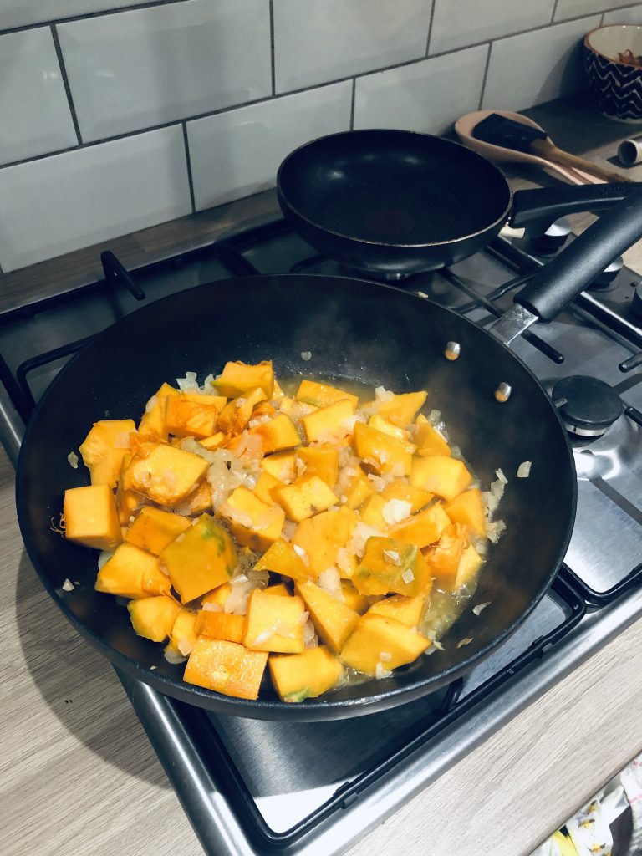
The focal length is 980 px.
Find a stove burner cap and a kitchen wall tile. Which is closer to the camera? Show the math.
Stove burner cap: at (586, 405), depth ≈ 61.6 cm
Kitchen wall tile: at (259, 140), depth ≈ 76.1 cm
Comparison: 61.6 < 76.1
Closer: stove burner cap
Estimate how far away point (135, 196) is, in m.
0.73
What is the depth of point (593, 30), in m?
0.90
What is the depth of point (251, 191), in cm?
79.2
